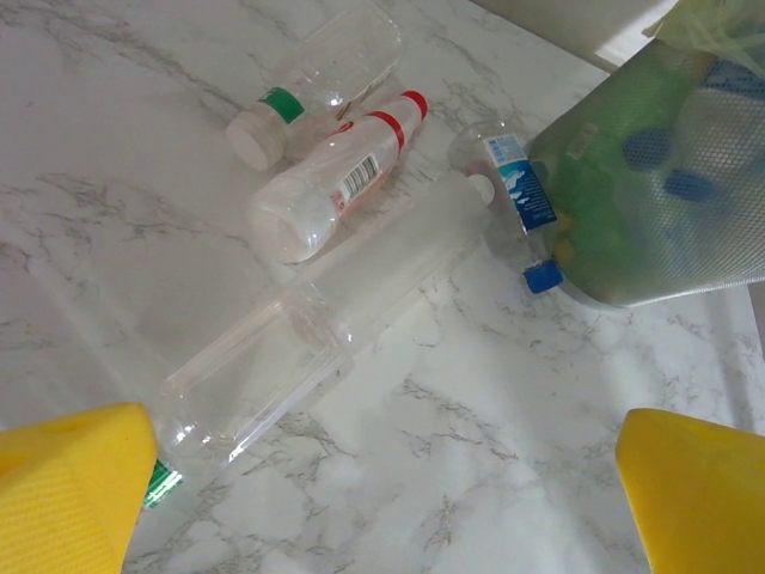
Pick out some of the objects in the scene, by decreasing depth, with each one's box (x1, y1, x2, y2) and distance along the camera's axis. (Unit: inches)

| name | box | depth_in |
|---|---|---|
| clear plastic bottle | [448, 120, 563, 293] | 15.8 |
| mesh trash bin | [530, 39, 765, 306] | 13.9 |
| clear plastic bottle | [226, 0, 404, 170] | 13.8 |
| clear plastic bottle | [249, 91, 427, 263] | 11.6 |

